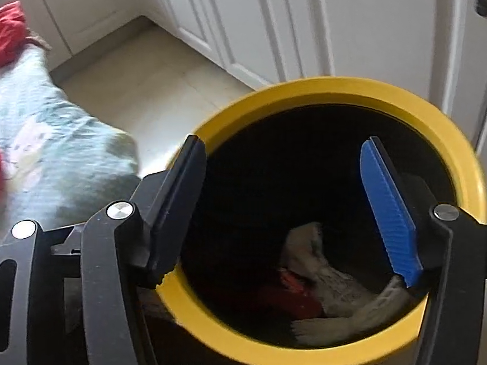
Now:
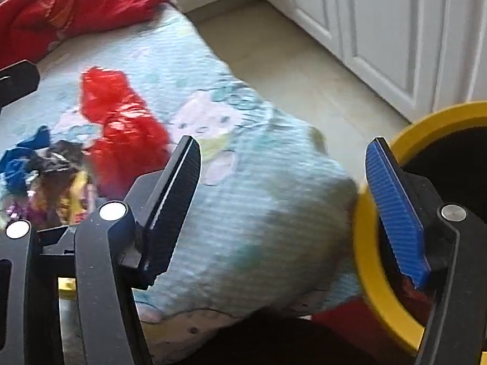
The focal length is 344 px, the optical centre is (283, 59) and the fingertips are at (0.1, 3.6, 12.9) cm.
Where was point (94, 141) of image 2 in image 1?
out of view
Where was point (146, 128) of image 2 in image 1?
out of view
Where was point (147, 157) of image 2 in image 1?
out of view
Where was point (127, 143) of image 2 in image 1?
out of view
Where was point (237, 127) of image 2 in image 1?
[47, 141]
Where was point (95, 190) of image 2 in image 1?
out of view
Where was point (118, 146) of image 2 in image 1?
out of view
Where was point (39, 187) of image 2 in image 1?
out of view
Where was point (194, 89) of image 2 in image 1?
[28, 115]
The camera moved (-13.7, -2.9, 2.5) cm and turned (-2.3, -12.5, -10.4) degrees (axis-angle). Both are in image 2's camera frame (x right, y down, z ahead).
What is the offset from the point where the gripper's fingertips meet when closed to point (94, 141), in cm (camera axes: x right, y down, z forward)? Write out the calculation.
In image 1: out of view, so can't triangulate
Depth ≈ 24.5 cm
Right of the camera ≈ -15.4 cm
Down from the camera ≈ 6.7 cm
Offset = (right, down, depth) - fingertips = (-15.4, 6.7, 24.5) - (0.1, 3.6, 12.9) = (-15.5, 3.1, 11.6) cm
Between the fingers? no
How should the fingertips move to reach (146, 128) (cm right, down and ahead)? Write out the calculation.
In image 1: out of view, so can't triangulate
Depth ≈ 25.9 cm
Right of the camera ≈ -11.1 cm
Down from the camera ≈ 5.6 cm
Offset = (right, down, depth) - fingertips = (-11.1, 5.6, 25.9) - (0.1, 3.6, 12.9) = (-11.2, 2.0, 13.0) cm
Between the fingers? no
